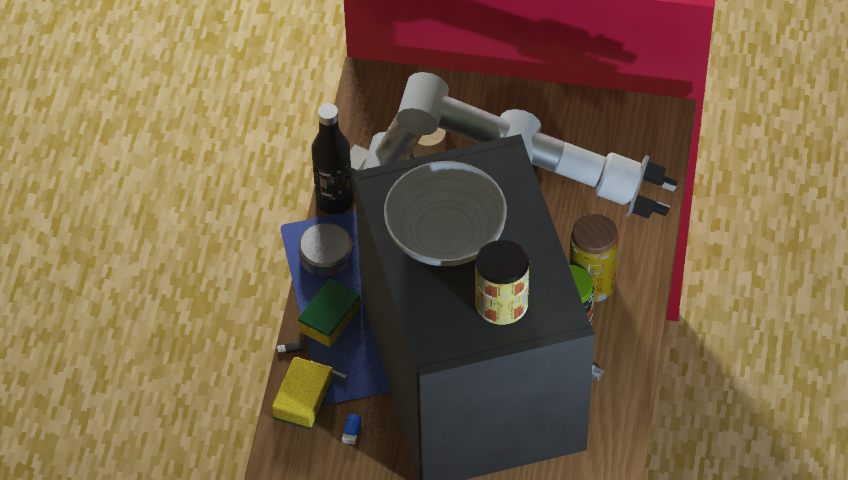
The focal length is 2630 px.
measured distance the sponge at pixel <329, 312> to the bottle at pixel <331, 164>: 0.23 m
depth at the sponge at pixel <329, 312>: 4.04 m
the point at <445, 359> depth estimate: 3.65 m
